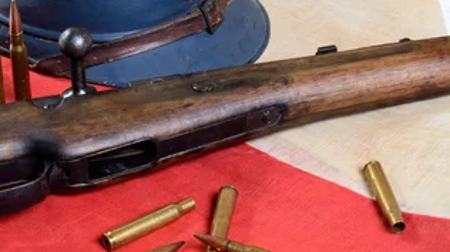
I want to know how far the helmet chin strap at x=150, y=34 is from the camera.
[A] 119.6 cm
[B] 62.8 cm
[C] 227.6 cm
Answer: [A]
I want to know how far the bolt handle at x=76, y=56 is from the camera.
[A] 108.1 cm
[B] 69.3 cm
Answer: [A]
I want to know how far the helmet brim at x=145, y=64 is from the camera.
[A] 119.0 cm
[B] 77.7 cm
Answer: [A]
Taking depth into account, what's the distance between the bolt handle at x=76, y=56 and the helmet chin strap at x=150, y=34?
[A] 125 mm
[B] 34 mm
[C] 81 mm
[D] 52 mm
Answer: [A]
